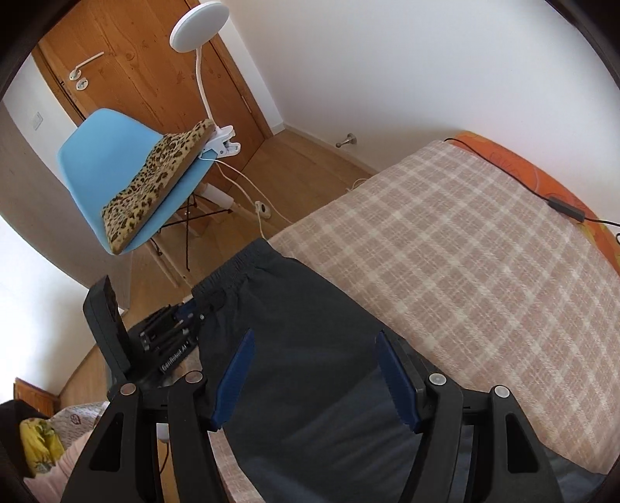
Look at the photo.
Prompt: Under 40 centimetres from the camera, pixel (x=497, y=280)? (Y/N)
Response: Y

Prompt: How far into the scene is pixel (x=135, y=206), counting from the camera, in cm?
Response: 39.6 centimetres

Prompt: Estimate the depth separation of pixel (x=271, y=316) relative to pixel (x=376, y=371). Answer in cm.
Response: 6.6 centimetres

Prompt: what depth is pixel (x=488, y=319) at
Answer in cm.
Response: 18.3 centimetres

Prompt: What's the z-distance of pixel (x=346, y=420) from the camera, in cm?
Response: 17.6 centimetres

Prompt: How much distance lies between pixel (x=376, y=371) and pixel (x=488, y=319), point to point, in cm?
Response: 12.3 centimetres

